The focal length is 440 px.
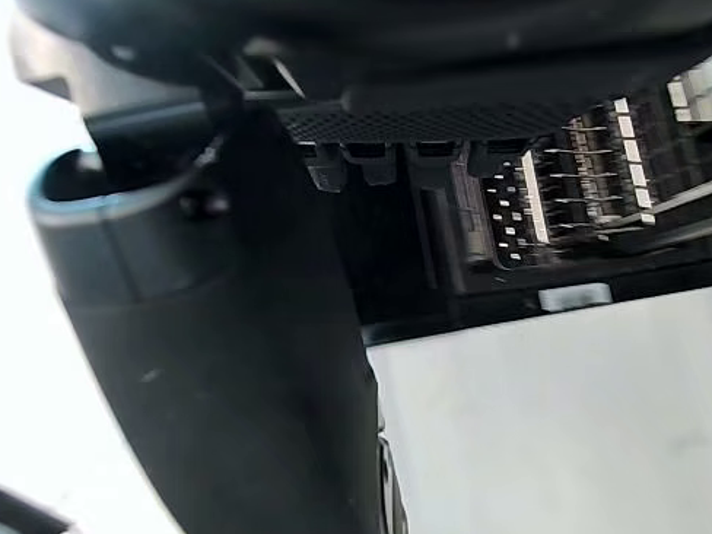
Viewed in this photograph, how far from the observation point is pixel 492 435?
10.64 inches

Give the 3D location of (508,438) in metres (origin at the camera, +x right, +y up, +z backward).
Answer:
(0.098, -0.111, -0.273)

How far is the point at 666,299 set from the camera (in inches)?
12.84

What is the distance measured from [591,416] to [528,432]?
0.053 m

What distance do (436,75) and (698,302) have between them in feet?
1.284

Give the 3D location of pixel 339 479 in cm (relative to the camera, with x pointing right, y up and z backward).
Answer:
(-0.3, -3.3, -6.9)

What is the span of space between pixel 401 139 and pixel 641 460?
32.9 cm

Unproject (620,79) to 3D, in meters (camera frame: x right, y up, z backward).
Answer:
(0.034, 0.024, -0.054)

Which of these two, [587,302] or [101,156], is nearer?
[101,156]

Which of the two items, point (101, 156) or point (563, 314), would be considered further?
point (563, 314)

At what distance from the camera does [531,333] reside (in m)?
0.292

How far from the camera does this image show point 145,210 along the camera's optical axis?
49 mm

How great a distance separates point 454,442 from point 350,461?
0.707 feet

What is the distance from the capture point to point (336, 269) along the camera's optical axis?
6.9 centimetres

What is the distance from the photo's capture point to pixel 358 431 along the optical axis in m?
0.073

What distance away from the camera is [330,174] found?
126 mm

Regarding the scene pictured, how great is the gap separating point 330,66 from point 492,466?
0.900ft

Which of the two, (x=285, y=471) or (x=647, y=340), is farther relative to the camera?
(x=647, y=340)

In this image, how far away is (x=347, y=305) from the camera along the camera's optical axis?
0.236 feet

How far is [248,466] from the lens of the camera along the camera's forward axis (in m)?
0.063
